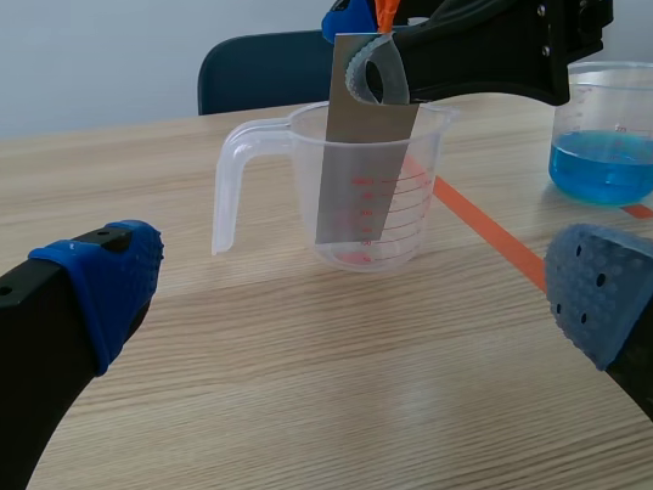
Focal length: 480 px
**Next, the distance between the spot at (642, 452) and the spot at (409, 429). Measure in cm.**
9 centimeters or so.

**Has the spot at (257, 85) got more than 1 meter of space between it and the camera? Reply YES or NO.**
NO

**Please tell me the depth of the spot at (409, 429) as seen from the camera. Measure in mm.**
I'd say 193 millimeters.

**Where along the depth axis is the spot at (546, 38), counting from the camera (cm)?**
16 centimeters from the camera.

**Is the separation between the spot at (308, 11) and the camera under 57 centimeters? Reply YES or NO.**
NO

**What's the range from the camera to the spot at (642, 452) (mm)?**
Somewhere near 182 millimeters.

